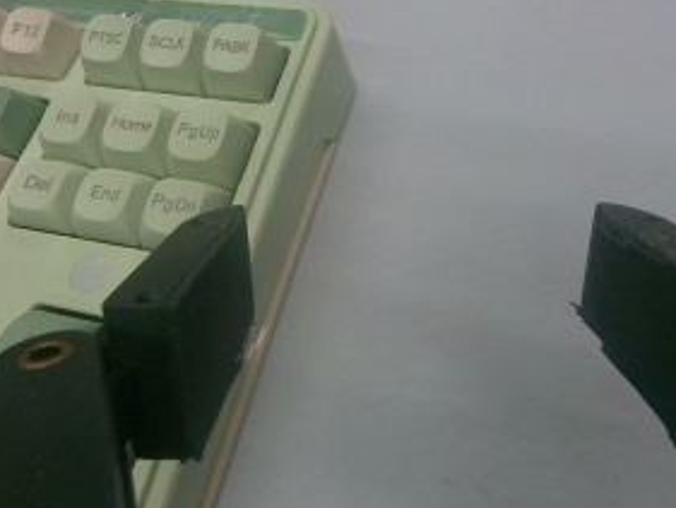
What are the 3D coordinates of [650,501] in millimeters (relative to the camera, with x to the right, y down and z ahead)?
(69, 55, 110)

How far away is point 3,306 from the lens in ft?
0.423

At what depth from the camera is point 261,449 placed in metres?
0.132

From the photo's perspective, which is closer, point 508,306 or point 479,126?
point 508,306

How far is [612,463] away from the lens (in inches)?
4.52

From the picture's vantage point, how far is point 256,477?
0.129 m

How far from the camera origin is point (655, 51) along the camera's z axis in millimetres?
165

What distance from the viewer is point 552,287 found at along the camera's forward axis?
136 millimetres

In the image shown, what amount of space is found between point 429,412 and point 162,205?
81 mm

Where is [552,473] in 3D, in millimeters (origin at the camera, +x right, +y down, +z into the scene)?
(49, 50, 117)

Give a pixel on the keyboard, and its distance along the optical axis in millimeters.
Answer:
(150, 123), 133 millimeters

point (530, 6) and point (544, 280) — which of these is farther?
point (530, 6)

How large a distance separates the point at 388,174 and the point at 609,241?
0.089m

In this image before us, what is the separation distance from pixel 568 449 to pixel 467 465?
24mm

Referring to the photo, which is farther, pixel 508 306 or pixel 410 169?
pixel 410 169

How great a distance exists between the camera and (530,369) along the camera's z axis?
12.8cm

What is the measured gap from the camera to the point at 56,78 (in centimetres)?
15.7

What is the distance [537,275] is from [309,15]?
9.9cm
